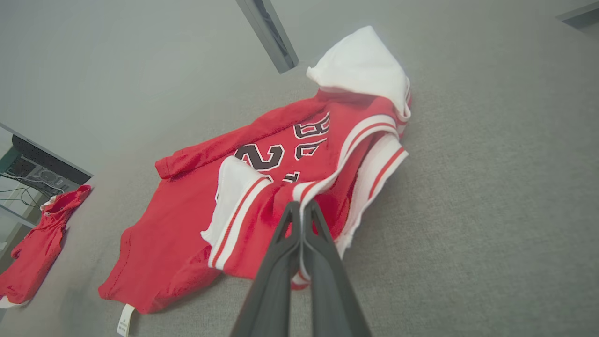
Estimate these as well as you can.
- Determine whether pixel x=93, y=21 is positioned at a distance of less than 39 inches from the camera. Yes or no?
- yes
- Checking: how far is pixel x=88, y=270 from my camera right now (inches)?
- 13.0 inches, roughly.
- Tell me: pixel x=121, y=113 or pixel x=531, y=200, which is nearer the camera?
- Pixel x=531, y=200 is the nearer one.
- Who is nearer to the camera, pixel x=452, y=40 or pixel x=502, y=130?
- The closer one is pixel x=502, y=130.
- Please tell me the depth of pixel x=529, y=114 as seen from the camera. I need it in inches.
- Estimated at 7.2 inches.
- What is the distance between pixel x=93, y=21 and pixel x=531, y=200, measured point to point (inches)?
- About 34.9 inches, straight-line.
